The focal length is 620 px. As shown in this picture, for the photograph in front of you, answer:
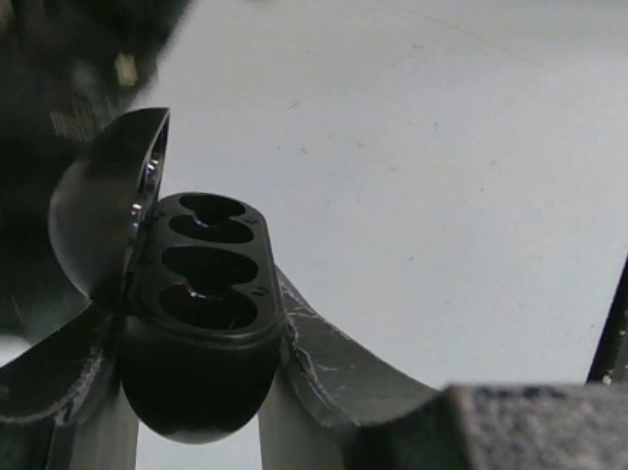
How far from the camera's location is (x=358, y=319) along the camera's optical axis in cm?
40.1

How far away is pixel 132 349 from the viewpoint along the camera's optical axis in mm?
99

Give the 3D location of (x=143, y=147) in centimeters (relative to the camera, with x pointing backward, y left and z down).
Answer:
(-11.9, 3.4, -1.7)

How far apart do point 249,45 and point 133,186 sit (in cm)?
37.7

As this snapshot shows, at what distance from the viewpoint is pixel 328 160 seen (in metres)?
0.437

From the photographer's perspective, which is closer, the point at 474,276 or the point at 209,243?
the point at 209,243

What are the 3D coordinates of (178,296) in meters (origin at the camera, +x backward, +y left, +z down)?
(-0.108, 0.024, 0.011)

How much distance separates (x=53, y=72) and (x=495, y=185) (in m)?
0.343

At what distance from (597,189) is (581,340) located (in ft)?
0.355

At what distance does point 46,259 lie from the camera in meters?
0.178

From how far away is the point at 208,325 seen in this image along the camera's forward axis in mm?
107

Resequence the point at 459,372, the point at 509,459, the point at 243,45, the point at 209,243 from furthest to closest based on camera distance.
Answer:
the point at 243,45 → the point at 459,372 → the point at 209,243 → the point at 509,459

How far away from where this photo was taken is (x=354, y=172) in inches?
17.18

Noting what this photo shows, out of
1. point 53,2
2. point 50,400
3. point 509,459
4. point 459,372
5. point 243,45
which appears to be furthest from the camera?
point 243,45

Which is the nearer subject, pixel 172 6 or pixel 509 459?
pixel 509 459

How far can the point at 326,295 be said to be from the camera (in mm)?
404

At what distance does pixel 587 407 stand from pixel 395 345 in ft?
1.211

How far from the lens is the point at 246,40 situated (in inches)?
18.29

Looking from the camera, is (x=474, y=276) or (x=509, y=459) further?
(x=474, y=276)

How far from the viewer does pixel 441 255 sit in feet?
1.389

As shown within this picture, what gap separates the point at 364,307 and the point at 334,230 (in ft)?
0.179

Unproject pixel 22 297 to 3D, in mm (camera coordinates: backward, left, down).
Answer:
(-175, 88, 19)

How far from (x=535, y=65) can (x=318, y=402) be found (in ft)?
1.539
